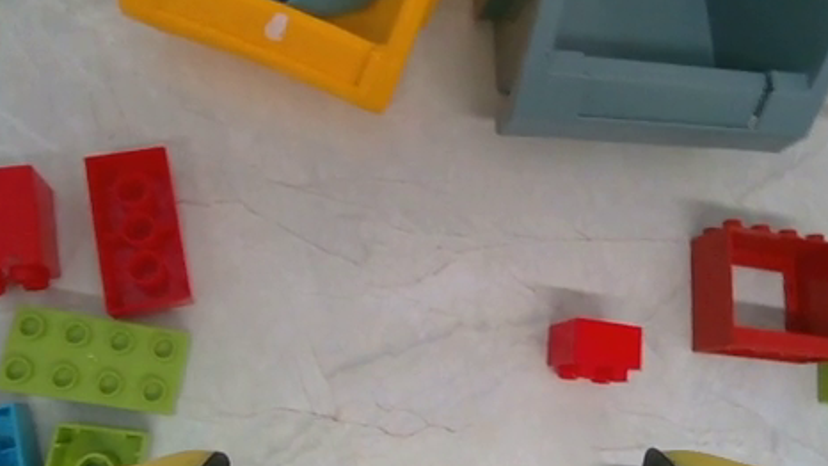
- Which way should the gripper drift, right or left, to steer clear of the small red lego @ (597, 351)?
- left
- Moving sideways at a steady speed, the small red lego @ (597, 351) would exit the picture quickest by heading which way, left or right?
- right
